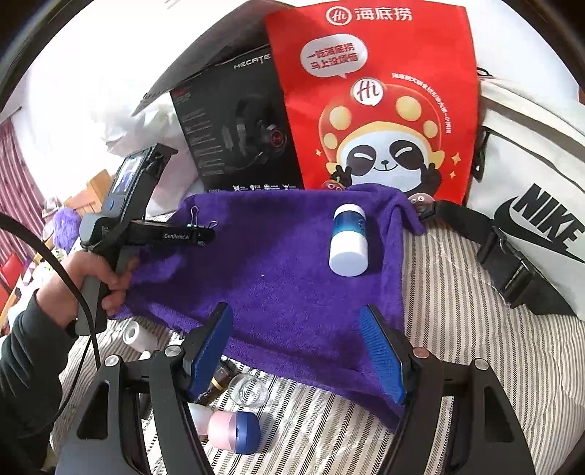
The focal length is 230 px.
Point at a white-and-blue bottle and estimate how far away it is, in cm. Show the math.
Pixel: (350, 240)
Endpoints: (331, 240), (367, 240)
Size in the image = 367 - 331 = 36 px
Physical size ≈ 3.4 cm
Distance = focal length × physical size / size in the image = 230 × 3.4 / 36 = 21.7 cm
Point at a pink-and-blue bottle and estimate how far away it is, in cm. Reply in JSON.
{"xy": [238, 432], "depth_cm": 11.0}
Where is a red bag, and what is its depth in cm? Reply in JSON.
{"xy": [377, 99], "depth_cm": 19.1}
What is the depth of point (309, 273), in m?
0.224
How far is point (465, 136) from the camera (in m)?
0.173
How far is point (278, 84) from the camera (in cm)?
22.7
